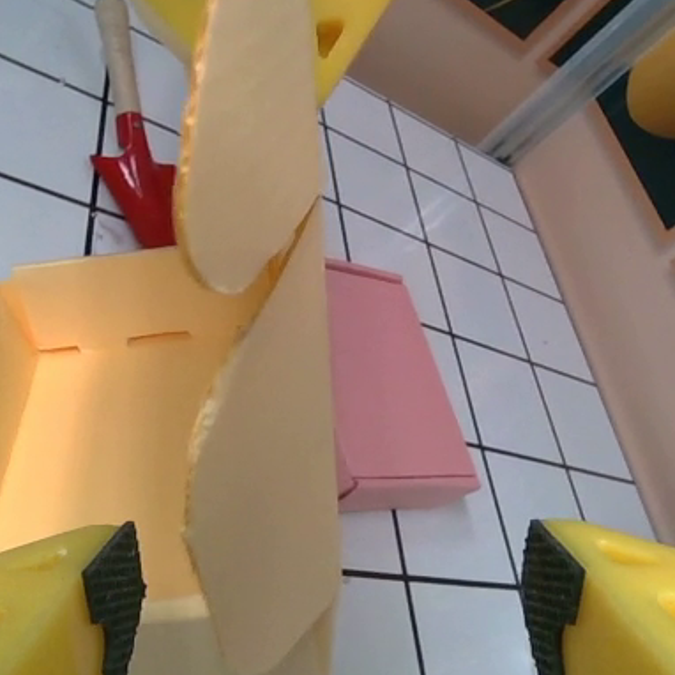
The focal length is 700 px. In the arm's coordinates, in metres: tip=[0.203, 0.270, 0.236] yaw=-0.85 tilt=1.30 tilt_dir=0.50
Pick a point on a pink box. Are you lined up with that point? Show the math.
Pink box: at (401, 449)
Where the gripper would land if lowered vertically: below the image
Error right in the image ~ 0.186 m
Error up in the image ~ 0.174 m
Image right, in the arm's axes = (cos(yaw), sin(yaw)) = (cos(-0.85), sin(-0.85)) = (0.660, -0.751)
Image up, in the arm's axes = (-sin(yaw), cos(yaw)) = (0.751, 0.660)
Move = error right * image right + error up * image up = 0.186 * (0.660, -0.751) + 0.174 * (0.751, 0.660) = (0.253, -0.025) m
New position = tip + move = (0.203, 0.270) + (0.253, -0.025) = (0.456, 0.245) m
Distance to move = sqrt(0.253**2 + (-0.025)**2) = 0.254 m
Lined up (within 0.02 m)? 0.254 >= 0.02, so no
